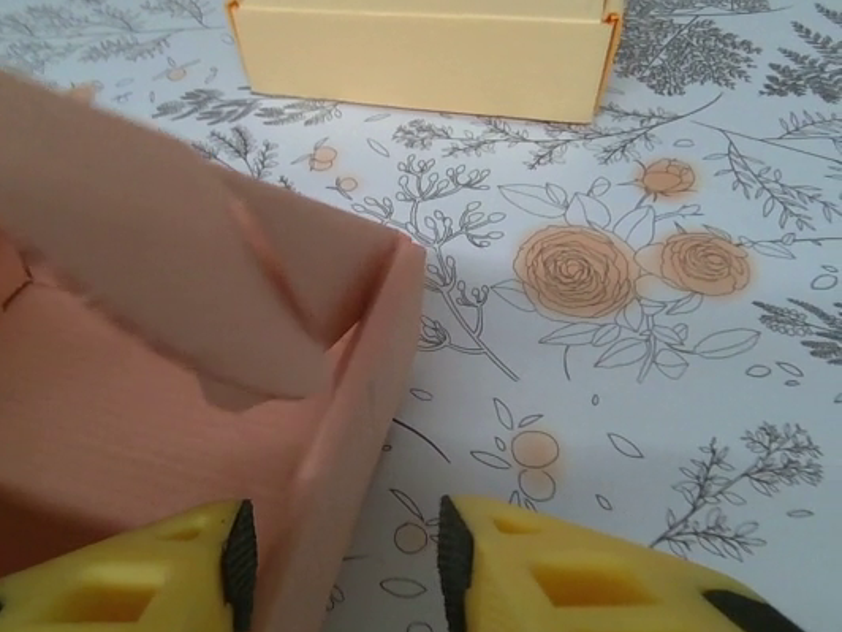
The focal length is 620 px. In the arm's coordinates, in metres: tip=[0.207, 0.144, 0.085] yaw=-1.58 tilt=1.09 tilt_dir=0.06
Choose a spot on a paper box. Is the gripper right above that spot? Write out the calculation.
Paper box: at (21, 418)
Where the gripper would land: (387, 614)
Error right in the picture ≈ -0.110 m
Error up in the picture ≈ 0.057 m
Picture right, in the arm's axes = (cos(yaw), sin(yaw)) = (cos(-1.58), sin(-1.58)) = (-0.009, -1.000)
Picture up, in the arm's axes = (-sin(yaw), cos(yaw)) = (1.000, -0.009)
Move = error right × picture right + error up × picture up = -0.110 × (-0.009, -1.000) + 0.057 × (1.000, -0.009) = (0.058, 0.109) m
Goal = tip + move = (0.207, 0.144) + (0.058, 0.109) = (0.265, 0.253) m
Length of the move = √(0.058² + 0.109²) = 0.123 m
Lined up (within 0.02 m)? 0.123 ≥ 0.02, so no
